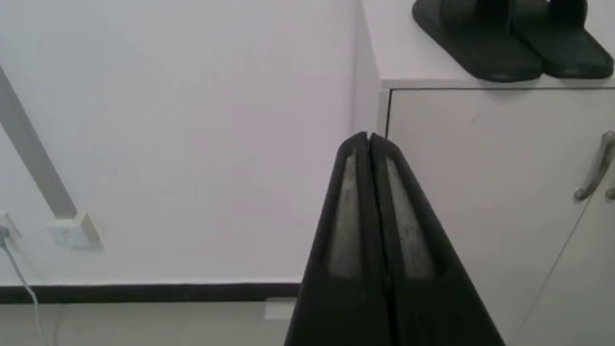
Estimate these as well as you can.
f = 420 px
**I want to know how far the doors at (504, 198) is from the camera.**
about 42.3 cm

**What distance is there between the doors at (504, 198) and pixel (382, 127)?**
about 16.6 cm

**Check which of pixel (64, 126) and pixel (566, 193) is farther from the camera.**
pixel (64, 126)

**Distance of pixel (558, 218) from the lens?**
about 44.4 cm

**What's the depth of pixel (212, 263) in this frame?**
about 88.6 cm

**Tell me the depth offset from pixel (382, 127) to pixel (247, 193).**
about 40.4 cm

